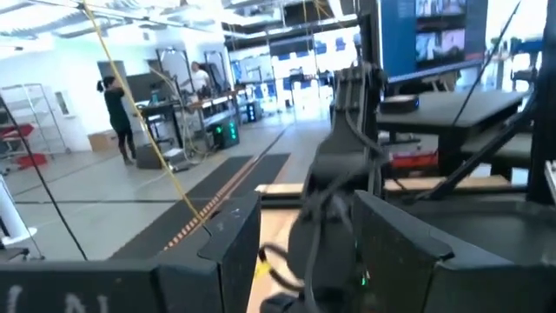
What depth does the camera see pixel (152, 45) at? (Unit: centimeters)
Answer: about 530.0 centimeters
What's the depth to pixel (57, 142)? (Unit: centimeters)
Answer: about 551.6 centimeters
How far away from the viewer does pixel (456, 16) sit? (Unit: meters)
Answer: about 1.142 meters
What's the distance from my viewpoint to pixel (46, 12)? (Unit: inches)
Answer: about 192.4 inches
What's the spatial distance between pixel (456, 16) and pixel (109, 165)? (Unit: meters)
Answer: about 5.280 meters
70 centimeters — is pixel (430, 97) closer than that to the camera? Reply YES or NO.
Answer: NO
